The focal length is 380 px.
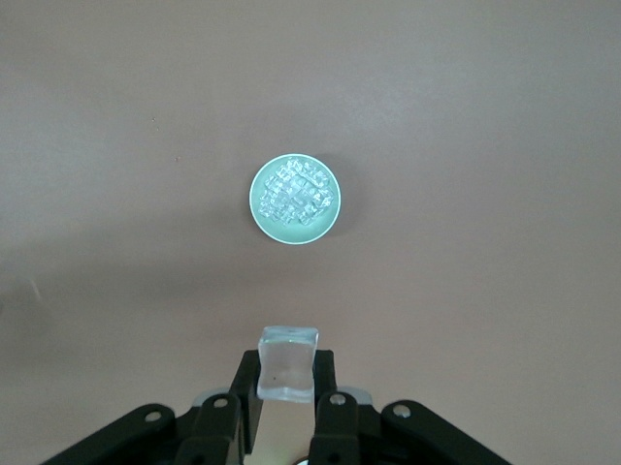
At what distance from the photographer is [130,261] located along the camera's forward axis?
0.631 metres

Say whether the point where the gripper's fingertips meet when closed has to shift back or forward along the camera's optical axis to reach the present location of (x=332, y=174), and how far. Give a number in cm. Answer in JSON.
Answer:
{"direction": "forward", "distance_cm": 37.7}

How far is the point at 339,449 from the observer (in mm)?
89

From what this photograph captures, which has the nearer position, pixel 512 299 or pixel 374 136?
pixel 374 136

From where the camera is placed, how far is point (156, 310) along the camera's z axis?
0.651 metres

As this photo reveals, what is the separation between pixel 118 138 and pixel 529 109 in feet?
2.069

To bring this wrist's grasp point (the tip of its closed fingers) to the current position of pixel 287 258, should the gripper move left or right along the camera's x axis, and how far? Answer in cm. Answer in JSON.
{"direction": "left", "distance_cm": 3.0}

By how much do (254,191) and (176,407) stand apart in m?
0.445

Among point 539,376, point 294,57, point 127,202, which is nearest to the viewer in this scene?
point 294,57

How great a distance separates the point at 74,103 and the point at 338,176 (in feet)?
1.389

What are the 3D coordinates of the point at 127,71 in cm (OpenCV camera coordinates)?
(-27.9, -24.6, 56.1)

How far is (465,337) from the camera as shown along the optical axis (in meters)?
0.646

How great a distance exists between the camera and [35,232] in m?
0.625

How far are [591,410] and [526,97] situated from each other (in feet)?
1.862

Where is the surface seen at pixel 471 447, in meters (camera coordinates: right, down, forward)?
(0.040, 0.053, 0.093)

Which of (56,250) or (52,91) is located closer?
(52,91)

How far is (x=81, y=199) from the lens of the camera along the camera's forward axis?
23.97 inches

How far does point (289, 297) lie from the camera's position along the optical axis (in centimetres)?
63.8

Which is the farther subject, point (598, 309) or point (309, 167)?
point (598, 309)

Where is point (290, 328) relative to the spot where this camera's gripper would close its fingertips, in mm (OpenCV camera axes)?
(1, -18, 2)

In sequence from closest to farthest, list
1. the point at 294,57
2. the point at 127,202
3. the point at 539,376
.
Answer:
1. the point at 294,57
2. the point at 127,202
3. the point at 539,376

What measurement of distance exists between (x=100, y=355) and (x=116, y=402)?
0.101 m

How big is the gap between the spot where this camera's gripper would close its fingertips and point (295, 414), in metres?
0.594

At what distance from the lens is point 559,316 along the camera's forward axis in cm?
63.2

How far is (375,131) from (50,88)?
0.501 m

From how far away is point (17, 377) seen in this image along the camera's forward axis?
69.0 cm

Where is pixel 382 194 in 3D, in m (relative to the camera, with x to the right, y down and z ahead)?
(0.111, -0.063, 0.594)
